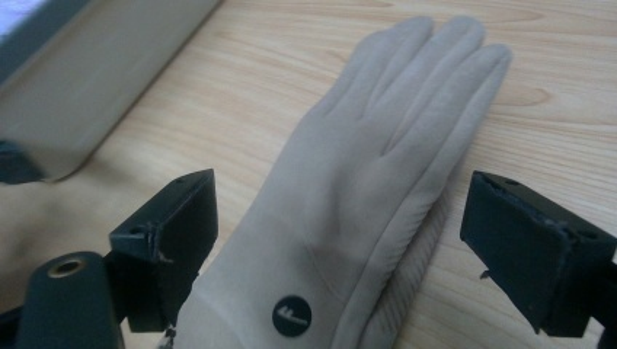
Q: At which pixel can you see a small dark round badge, and how far away, in millimetres? (Use "none" if it's out of view.)
A: 291,314, 122 millimetres
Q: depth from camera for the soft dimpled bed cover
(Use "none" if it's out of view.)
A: none
Q: How far away from the viewer does point 86,114 sit?
A: Around 232 millimetres
